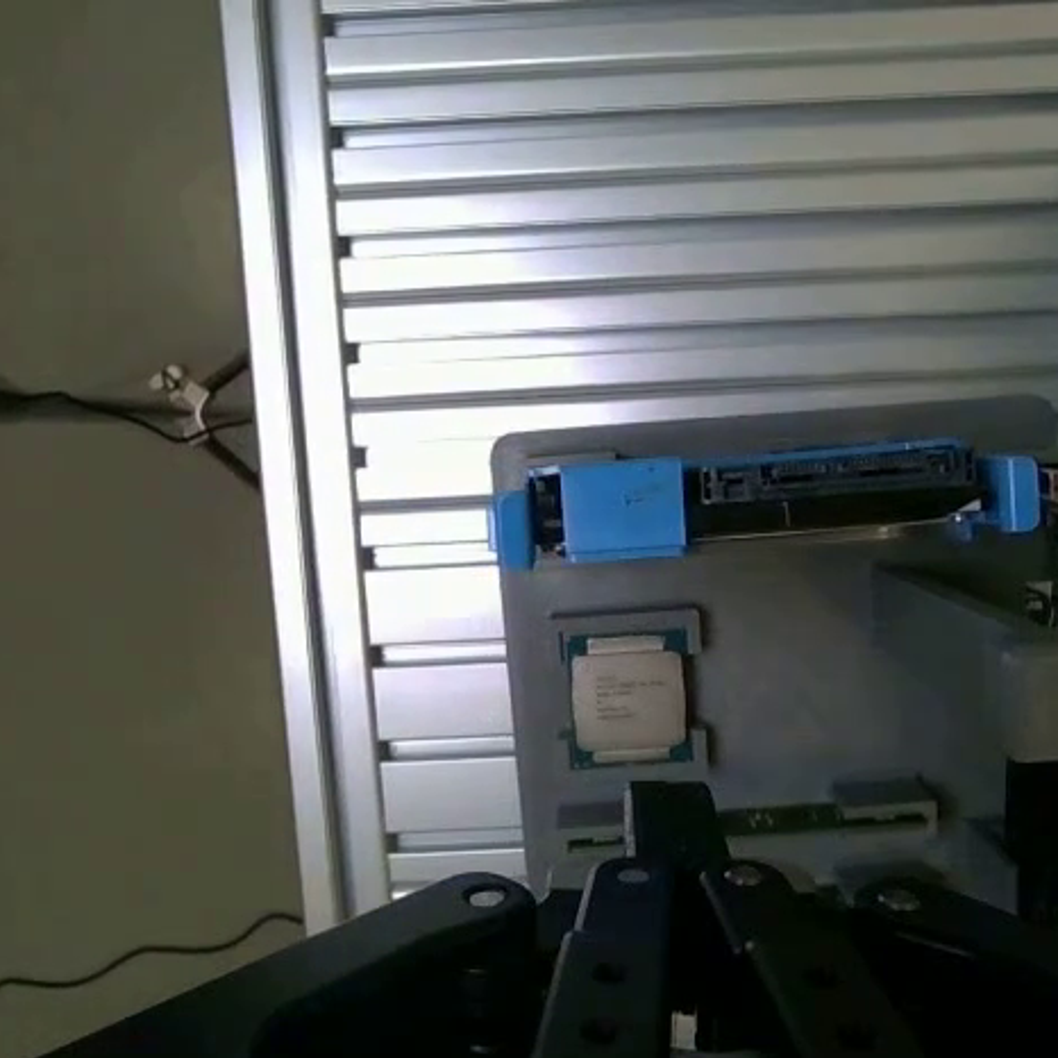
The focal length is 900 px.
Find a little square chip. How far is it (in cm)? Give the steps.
Pixel: (625, 698)
Edge pixels: (625, 651), (633, 762)
Size in the image = √((633 − 625)² + (762 − 651)²) = 111 px
Physical size ≈ 4.3 cm
Depth = focal length × physical size ÷ size in the image = 900 × 4.3 ÷ 111 = 34.9 cm
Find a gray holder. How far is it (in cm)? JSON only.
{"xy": [825, 668], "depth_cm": 34.6}
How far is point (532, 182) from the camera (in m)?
0.333
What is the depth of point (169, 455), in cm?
114.6
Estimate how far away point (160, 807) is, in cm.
121.2
